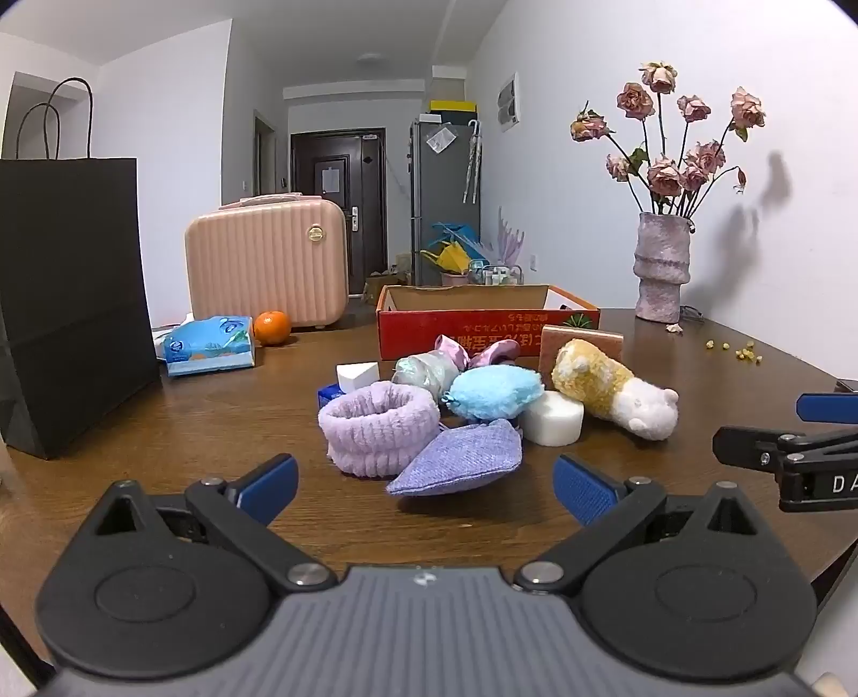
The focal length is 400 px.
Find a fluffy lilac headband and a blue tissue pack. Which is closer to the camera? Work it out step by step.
Fluffy lilac headband: at (376, 427), depth ≈ 29.8 cm
Blue tissue pack: at (209, 345), depth ≈ 50.8 cm
Comparison: 29.8 < 50.8
Closer: fluffy lilac headband
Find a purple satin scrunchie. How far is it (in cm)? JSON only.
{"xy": [502, 351], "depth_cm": 43.9}
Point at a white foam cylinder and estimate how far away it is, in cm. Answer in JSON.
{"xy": [552, 420], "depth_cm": 34.3}
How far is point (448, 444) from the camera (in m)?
0.283
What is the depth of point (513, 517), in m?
0.264
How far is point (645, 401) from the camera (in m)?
0.329
